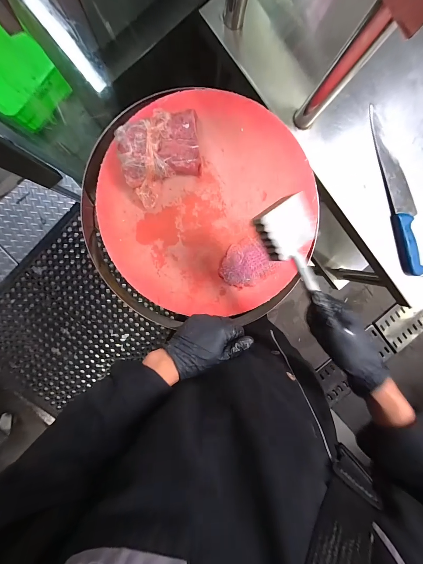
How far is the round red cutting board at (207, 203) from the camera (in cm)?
44.4
